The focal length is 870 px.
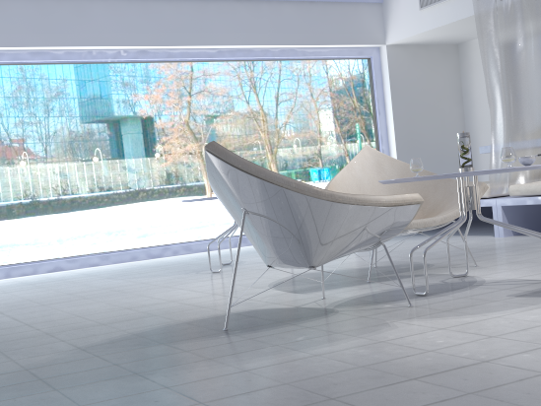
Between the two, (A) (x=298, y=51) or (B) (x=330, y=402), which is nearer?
(B) (x=330, y=402)

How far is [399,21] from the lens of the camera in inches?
368

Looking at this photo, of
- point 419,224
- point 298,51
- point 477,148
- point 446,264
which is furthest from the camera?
point 477,148

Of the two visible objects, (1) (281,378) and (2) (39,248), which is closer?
(1) (281,378)

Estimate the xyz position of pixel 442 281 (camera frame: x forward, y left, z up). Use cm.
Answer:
(432, -86, -39)

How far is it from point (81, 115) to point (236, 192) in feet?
22.2

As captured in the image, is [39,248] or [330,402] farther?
[39,248]

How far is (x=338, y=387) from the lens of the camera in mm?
2298

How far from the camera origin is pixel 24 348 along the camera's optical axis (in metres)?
3.65

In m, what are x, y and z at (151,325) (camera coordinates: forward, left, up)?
(3.90, 0.52, -0.54)

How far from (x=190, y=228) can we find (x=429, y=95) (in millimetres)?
3184

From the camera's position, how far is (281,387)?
7.81 feet

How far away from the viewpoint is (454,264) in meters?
5.05

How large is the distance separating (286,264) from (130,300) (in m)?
1.66

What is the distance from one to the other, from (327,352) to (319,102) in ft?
28.4

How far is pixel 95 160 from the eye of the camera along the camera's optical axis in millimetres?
9990

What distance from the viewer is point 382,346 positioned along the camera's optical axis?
2.80 m

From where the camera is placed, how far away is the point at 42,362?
3.26 m

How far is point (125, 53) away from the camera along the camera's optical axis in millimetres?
8490

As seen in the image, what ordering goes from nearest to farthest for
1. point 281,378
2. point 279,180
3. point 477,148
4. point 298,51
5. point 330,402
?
point 330,402, point 281,378, point 279,180, point 298,51, point 477,148

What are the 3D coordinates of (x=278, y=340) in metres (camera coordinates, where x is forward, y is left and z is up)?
(3.14, -0.03, -0.50)

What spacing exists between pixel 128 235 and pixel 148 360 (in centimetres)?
718

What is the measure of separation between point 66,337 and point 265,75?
7478 millimetres
